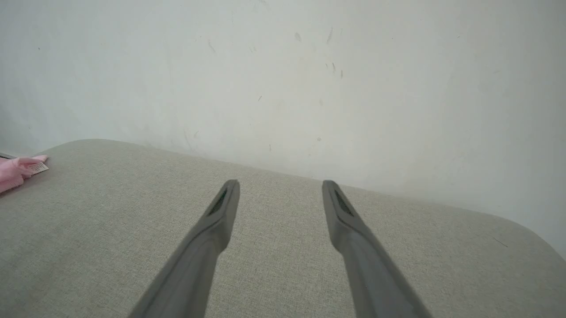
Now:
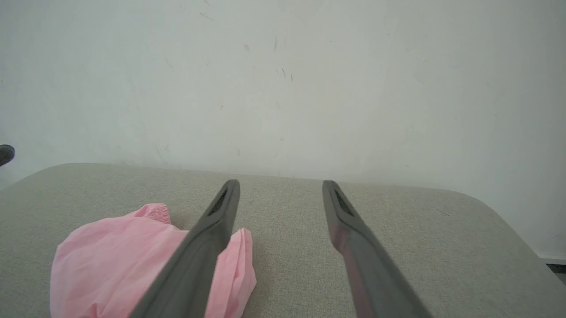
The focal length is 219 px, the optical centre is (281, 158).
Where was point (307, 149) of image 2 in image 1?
[345, 153]
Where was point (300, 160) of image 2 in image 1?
[335, 164]
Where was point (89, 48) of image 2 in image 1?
[131, 23]
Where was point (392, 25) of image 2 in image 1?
[466, 27]
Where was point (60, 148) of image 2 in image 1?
[88, 122]
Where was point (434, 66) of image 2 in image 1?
[505, 78]
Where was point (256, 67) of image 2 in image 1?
[304, 59]
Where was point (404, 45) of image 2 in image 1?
[475, 50]
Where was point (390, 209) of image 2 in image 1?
[442, 232]
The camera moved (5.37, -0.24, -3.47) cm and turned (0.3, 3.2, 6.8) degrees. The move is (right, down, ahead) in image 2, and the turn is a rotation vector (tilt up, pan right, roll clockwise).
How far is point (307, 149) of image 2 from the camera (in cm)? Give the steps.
Same point in image 1: (345, 153)
Lens distortion: small
Without the rotation = (345, 153) rotated by (-0.3, -3.2, -6.8) degrees = (331, 147)
Disparity in x = 331 - 307 = 24 px
Pixels from centre = 331 - 281 = 50 px
Depth = (focal length * move right - pixels from centre * move ahead) / disparity = (219 * 5.37 - 50 * (-3.47)) / 24 = (1176.03 - (-173.5)) / 24 = 1349.53 / 24 = 56.2 cm
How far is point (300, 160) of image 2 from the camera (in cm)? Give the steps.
Same point in image 1: (335, 164)
Lens distortion: small
Without the rotation = (335, 164) rotated by (-0.3, -3.2, -6.8) degrees = (323, 159)
Disparity in x = 323 - 300 = 23 px
Pixels from centre = 323 - 281 = 42 px
Depth = (focal length * move right - pixels from centre * move ahead) / disparity = (219 * 5.37 - 42 * (-3.47)) / 23 = (1176.03 - (-145.74)) / 23 = 1321.77 / 23 = 57.5 cm
